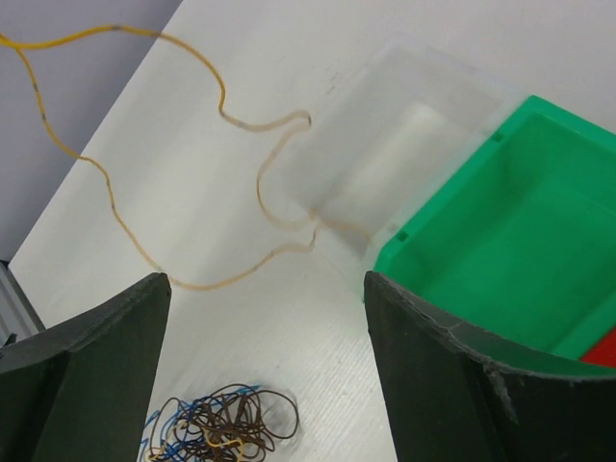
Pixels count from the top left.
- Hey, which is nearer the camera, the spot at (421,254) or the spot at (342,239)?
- the spot at (421,254)
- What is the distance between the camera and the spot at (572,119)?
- 26.9 cm
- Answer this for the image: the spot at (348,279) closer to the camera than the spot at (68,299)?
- yes
